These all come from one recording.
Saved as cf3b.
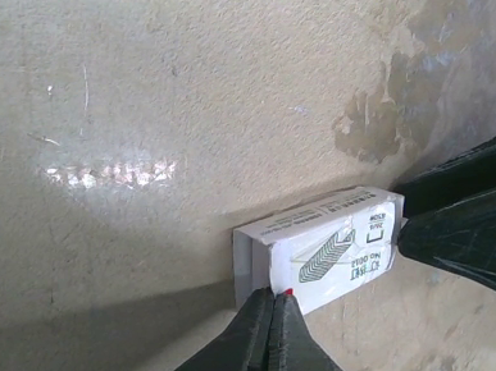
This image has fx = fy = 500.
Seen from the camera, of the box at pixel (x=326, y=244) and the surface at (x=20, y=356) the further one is the box at pixel (x=326, y=244).
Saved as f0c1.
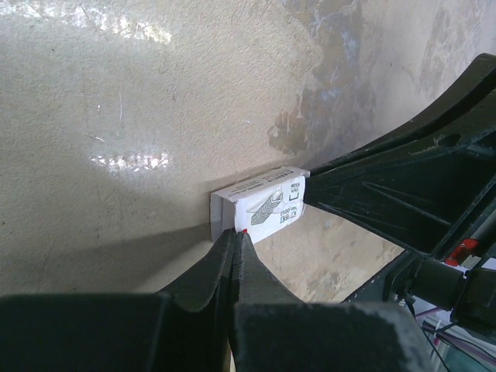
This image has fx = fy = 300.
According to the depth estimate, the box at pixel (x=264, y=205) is 153 mm from the camera.
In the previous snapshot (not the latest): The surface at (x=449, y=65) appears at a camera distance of 195 mm.
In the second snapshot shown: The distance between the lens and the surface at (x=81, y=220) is 108 mm.
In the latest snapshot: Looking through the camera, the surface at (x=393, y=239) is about 168 mm away.
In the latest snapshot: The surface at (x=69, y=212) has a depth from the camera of 105 mm.
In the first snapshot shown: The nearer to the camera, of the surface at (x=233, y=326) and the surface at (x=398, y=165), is the surface at (x=233, y=326).
